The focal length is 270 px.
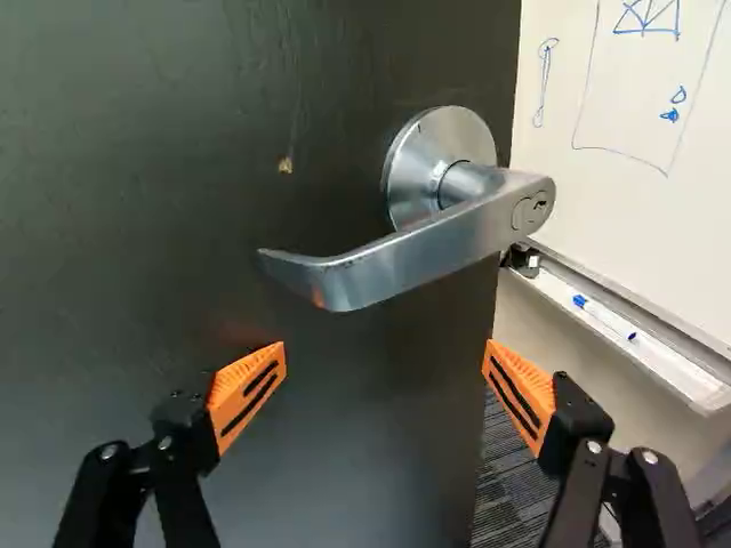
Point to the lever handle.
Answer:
(412, 254)

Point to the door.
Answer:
[230,147]

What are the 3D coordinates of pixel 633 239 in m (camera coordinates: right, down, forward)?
(0.430, -0.076, 0.445)

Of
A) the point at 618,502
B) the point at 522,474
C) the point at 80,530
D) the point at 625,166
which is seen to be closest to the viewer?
the point at 80,530

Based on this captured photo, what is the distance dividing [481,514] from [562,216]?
2.855ft

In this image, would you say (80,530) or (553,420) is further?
(553,420)

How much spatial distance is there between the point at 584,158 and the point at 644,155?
0.354 ft

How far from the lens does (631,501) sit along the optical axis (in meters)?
0.097

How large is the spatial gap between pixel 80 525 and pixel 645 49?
0.673 meters

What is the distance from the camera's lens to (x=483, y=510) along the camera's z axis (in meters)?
0.810

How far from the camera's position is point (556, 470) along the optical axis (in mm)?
112

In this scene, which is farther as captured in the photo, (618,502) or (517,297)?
(517,297)

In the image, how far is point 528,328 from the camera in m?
0.968

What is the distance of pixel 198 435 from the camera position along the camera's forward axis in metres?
0.109

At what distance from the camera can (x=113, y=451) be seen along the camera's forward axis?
0.099m

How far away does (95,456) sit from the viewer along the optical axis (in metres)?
0.097

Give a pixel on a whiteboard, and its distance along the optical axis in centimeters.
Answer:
[617, 126], 42.7 centimeters

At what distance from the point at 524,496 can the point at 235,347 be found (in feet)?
3.482

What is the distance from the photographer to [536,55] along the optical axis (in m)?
0.543

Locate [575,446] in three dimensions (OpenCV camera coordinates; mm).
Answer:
(79, 64, 106)
